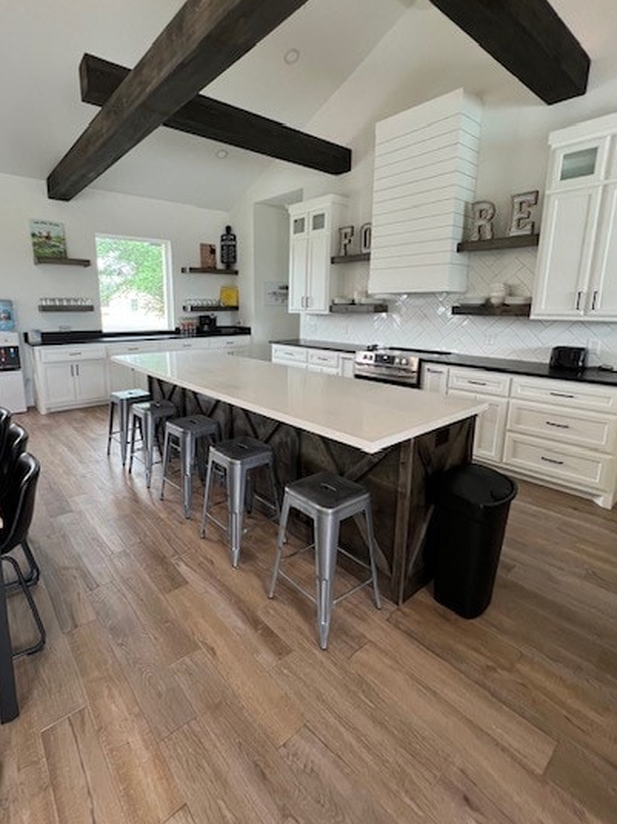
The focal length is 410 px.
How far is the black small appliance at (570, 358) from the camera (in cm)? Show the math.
Edges: (549, 360), (586, 360)
Physical size ≈ 28.9 cm
Apparent size = 586 − 549 = 37 px
Distance from the camera = focal length × physical size ÷ apparent size = 410 × 28.9 ÷ 37 = 320.2 cm
